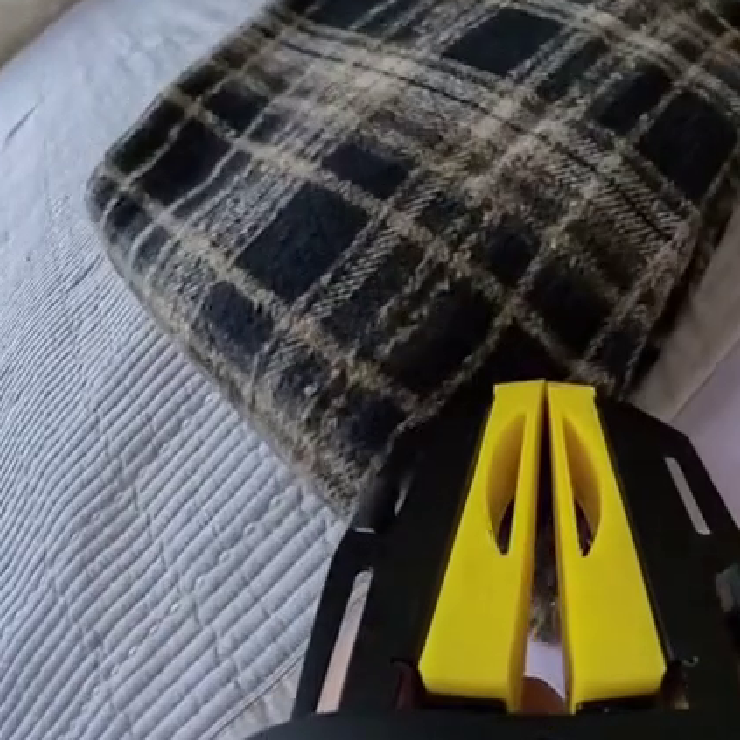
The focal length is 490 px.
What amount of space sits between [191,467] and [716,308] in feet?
0.924

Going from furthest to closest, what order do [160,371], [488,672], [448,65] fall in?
[160,371], [448,65], [488,672]

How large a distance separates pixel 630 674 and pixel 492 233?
15.7cm

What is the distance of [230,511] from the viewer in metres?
0.244

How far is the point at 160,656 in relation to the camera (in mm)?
225

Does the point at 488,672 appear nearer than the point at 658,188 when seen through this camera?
Yes

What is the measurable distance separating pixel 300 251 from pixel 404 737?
7.42 inches

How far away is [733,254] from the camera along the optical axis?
198 millimetres

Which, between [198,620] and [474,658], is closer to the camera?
[474,658]

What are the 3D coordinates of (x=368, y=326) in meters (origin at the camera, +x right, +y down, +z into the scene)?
(-0.001, -0.016, 0.187)

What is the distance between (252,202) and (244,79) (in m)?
0.093

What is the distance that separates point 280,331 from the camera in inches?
8.04

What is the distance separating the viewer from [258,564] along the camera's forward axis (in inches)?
8.95

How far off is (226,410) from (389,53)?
0.204 metres

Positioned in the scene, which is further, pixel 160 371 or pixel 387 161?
pixel 160 371

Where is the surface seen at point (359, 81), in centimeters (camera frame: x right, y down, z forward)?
(-1.5, -14.6, 23.6)

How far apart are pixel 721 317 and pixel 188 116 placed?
0.310 m

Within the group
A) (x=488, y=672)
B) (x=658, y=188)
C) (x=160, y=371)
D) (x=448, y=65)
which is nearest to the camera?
(x=488, y=672)

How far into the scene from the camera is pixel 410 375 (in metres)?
0.179

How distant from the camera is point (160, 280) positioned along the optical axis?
245mm

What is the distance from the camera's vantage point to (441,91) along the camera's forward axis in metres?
0.212

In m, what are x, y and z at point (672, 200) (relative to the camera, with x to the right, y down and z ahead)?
(0.122, -0.074, 0.172)

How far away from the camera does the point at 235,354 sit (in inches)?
8.44
